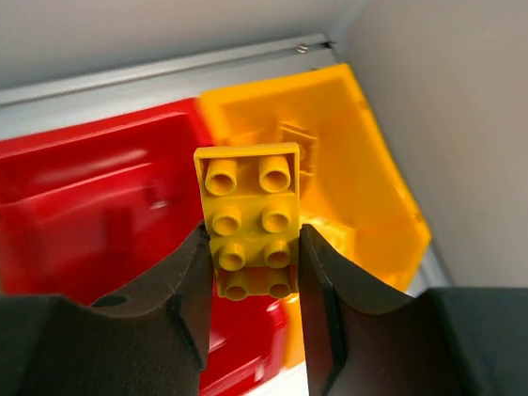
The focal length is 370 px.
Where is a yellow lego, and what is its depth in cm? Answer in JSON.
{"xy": [249, 215], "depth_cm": 12.2}
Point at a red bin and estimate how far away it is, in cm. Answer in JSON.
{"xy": [69, 208], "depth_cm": 22.9}
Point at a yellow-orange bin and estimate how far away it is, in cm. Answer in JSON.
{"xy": [354, 161], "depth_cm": 27.5}
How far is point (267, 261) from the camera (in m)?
0.127
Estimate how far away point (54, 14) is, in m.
0.237
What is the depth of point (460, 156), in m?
0.347
